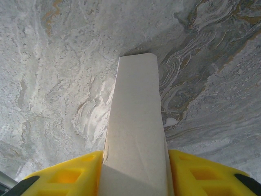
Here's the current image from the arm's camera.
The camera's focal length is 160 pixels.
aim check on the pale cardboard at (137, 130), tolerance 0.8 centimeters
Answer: No.
